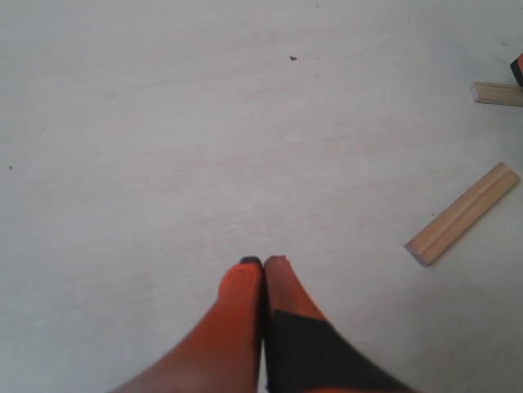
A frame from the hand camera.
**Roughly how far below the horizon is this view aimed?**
Approximately 62 deg

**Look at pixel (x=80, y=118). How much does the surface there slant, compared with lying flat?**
Approximately 0 deg

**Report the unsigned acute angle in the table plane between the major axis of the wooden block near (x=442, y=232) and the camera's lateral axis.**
Approximately 39 deg

